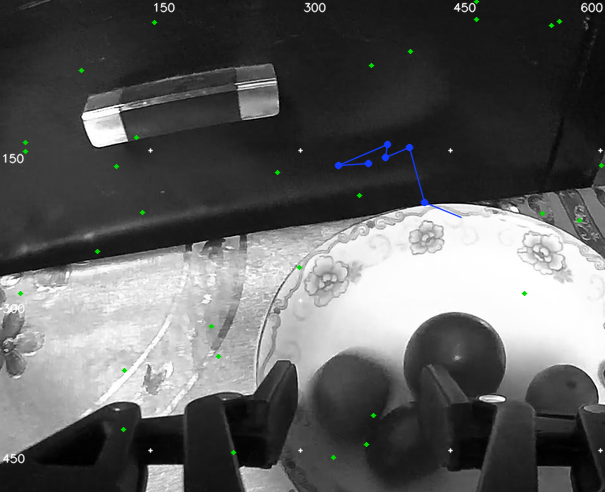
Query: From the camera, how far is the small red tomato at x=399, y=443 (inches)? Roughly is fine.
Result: 6
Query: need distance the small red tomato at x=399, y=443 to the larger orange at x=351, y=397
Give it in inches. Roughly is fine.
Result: 1
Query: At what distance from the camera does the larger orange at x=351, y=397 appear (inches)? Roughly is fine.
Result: 7
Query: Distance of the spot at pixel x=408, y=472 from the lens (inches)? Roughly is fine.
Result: 6
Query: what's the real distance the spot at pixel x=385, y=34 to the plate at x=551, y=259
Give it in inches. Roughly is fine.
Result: 6
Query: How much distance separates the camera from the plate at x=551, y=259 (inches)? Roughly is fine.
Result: 9
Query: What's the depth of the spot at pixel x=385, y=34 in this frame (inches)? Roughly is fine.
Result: 8
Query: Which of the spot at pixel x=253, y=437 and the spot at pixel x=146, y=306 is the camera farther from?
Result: spot at pixel x=146, y=306
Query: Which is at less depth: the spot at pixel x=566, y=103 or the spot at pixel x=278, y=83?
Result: spot at pixel x=278, y=83
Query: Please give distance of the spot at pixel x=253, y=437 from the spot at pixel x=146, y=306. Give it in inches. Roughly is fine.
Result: 6
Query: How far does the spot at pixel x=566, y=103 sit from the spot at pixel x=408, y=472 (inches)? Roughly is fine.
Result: 9
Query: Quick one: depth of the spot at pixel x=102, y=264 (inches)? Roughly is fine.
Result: 10
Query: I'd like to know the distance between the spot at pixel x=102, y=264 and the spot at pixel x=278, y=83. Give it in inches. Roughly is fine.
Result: 6
